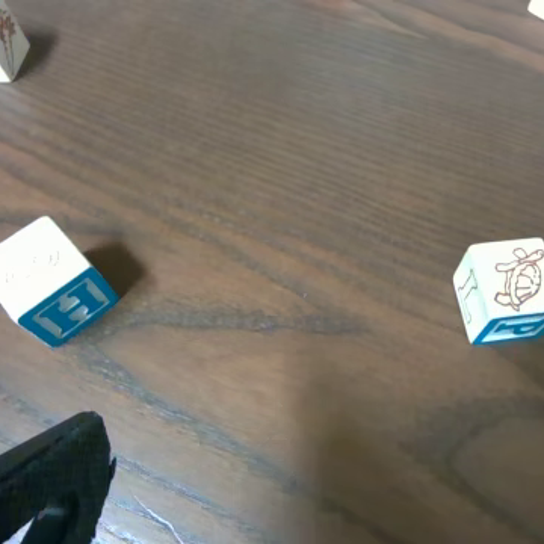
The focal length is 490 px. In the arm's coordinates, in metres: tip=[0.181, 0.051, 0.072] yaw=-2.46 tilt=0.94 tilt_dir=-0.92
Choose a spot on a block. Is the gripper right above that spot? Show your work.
Block: at (50, 289)
Going straight down, the gripper lands at: (330, 491)
Offset right in the picture ~ -0.097 m
Offset up in the picture ~ 0.060 m
Picture right, in the arm's axes = (cos(yaw), sin(yaw)) = (cos(-2.46), sin(-2.46)) = (-0.777, -0.630)
Picture up, in the arm's axes = (-sin(yaw), cos(yaw)) = (0.630, -0.777)
Move = offset right * picture right + offset up * picture up = -0.097 * (-0.777, -0.630) + 0.060 * (0.630, -0.777) = (0.113, 0.014) m
New position = tip + move = (0.181, 0.051) + (0.113, 0.014) = (0.294, 0.065) m
Distance to move = sqrt(0.113**2 + 0.014**2) = 0.114 m
Lined up (within 0.02 m)? 0.114 >= 0.02, so no
